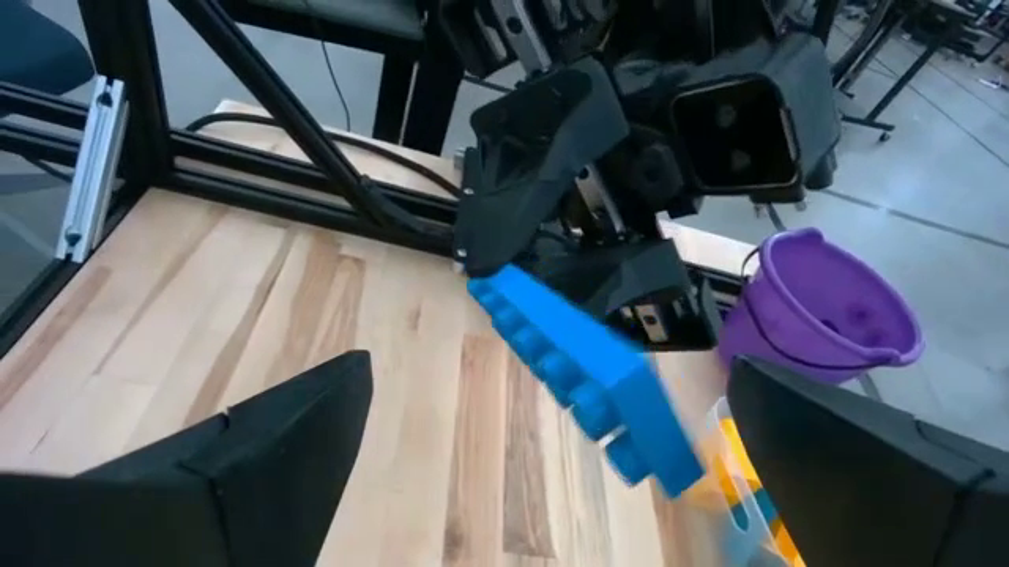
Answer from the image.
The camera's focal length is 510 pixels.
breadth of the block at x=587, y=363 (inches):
0.7
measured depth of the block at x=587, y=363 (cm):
9.2
